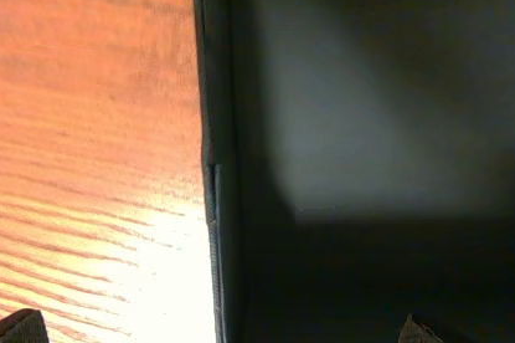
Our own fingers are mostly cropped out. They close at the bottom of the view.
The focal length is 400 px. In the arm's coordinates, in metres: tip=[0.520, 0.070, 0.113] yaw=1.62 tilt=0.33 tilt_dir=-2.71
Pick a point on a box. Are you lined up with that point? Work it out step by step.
Box: pixel (407, 82)
Going straight down, the gripper lands at: (245, 225)
Gap right in the image ~ 0.076 m
Gap up in the image ~ 0.069 m
Image right, in the arm's axes = (cos(yaw), sin(yaw)) = (cos(1.62), sin(1.62)) = (-0.049, 0.999)
Image up, in the arm's axes = (-sin(yaw), cos(yaw)) = (-0.999, -0.049)
Move = gap right * image right + gap up * image up = 0.076 * (-0.049, 0.999) + 0.069 * (-0.999, -0.049) = (-0.073, 0.073) m
Goal = tip + move = (0.520, 0.070) + (-0.073, 0.073) = (0.447, 0.143) m
Length of the move = sqrt((-0.073)**2 + 0.073**2) = 0.103 m
Lined up (within 0.02 m)? 0.103 >= 0.02, so no
